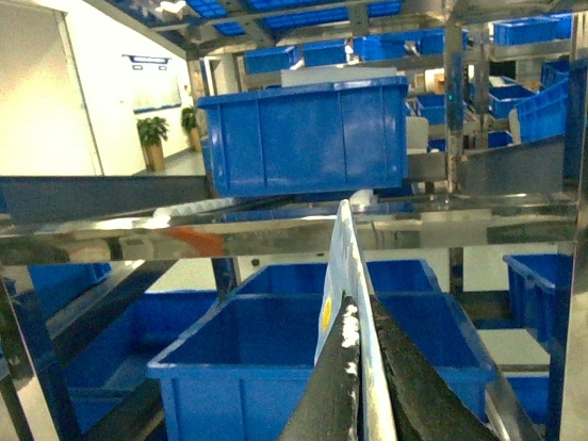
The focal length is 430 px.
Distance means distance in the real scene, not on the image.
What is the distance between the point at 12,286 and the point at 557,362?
0.618 metres

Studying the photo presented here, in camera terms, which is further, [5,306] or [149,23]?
[149,23]

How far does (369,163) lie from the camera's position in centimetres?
68.8

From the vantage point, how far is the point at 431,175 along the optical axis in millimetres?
1080

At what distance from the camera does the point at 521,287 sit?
1.020 metres

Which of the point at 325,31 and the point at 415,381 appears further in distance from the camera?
the point at 325,31

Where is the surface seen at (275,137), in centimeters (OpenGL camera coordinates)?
(-3.0, 13.8, -71.2)

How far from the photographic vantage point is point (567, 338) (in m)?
0.393

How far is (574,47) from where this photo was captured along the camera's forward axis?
33.2 centimetres

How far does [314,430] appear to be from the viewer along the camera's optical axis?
0.203 feet

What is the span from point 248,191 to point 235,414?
0.352 meters

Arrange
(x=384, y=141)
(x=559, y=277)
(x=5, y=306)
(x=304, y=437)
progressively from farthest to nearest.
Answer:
(x=384, y=141) > (x=5, y=306) > (x=559, y=277) > (x=304, y=437)

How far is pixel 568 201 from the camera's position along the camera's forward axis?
0.365 meters

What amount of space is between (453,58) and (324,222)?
768 mm

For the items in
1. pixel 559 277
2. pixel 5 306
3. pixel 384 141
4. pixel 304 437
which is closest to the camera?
pixel 304 437

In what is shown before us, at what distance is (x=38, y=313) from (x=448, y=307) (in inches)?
25.52

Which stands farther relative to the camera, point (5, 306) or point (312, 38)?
point (312, 38)

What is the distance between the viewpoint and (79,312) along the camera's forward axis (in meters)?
0.734

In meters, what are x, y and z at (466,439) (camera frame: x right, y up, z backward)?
(0.025, -0.031, -0.059)

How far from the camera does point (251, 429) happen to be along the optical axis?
591 millimetres

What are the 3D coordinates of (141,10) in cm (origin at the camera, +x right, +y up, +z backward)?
(-30.0, 41.5, -84.6)

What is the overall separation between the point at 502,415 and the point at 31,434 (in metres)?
0.717

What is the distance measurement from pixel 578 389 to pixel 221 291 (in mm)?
1018
